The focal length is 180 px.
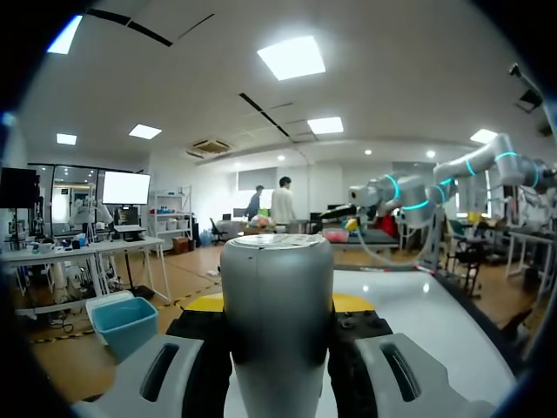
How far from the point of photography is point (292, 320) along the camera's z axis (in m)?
0.066

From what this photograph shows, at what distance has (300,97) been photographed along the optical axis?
2.268 metres

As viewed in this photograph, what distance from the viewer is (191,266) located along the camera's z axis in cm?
308.8

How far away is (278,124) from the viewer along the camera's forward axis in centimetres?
317.0

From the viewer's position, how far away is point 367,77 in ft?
5.300

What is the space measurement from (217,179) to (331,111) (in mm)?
4204

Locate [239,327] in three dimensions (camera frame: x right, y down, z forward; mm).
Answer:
(-19, 50, 69)

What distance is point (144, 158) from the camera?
3785 millimetres

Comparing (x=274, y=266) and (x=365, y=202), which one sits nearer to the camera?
(x=274, y=266)

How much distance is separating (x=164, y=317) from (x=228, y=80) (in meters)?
2.748

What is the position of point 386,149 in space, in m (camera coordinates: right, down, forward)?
(2.499, -1.587, 3.727)

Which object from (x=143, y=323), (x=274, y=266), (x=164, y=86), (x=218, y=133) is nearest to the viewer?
(x=274, y=266)

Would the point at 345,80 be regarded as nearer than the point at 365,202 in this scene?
No

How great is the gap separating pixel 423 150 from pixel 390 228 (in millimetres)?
2192

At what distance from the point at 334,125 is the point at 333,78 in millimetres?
1351

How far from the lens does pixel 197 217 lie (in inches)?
197.48

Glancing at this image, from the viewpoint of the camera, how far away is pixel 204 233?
501.8 centimetres
